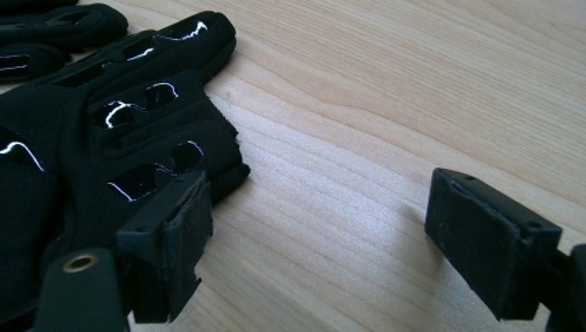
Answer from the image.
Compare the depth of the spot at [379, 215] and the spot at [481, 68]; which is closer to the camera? That's the spot at [379, 215].
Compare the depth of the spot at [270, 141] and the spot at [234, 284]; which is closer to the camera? That's the spot at [234, 284].
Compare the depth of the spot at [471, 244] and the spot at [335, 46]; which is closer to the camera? That's the spot at [471, 244].
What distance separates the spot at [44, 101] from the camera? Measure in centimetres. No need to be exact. About 12 cm from the camera.
